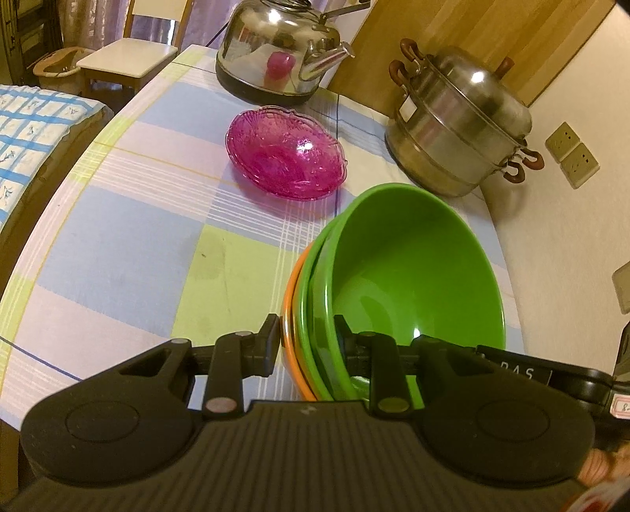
Can you see whether the point at <360, 488> or the point at <172, 33> is farther from the camera?
(a) the point at <360, 488> (b) the point at <172, 33>
b
i need the depth for the point at <387, 179>
(a) 251 millimetres (b) 546 millimetres
b
What's the 3D distance the point at <478, 252> to the point at <172, 33>?
(a) 2701 millimetres (b) 1694 millimetres
b
Quick check: how far is the point at <489, 38> from the point at <528, 306>?
(a) 354 millimetres (b) 632 millimetres
b
what's the real distance the point at <387, 179> to the point at <360, 488>
(a) 889 millimetres (b) 559 millimetres (c) 351 millimetres (d) 221 millimetres
b
Which of these two is further from the camera: the point at <112, 264>, the point at <528, 306>?
(a) the point at <112, 264> (b) the point at <528, 306>
b
